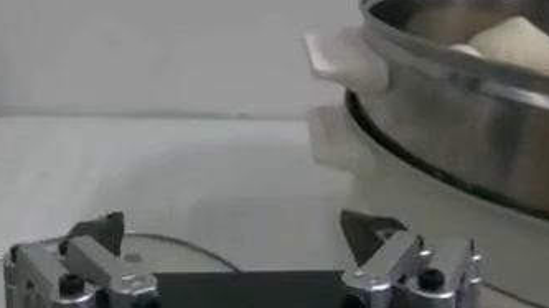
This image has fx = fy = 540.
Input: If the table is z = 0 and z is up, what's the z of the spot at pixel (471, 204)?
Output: 14.1 cm
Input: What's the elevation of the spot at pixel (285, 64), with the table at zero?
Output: 7.5 cm
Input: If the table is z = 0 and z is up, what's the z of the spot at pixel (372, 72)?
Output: 19.1 cm
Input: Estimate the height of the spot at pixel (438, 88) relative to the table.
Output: 19.7 cm
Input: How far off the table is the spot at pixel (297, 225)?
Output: 0.0 cm
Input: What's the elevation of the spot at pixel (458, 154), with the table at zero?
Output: 16.5 cm
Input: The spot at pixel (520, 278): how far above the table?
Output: 10.5 cm
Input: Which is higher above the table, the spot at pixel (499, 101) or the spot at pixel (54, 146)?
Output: the spot at pixel (499, 101)
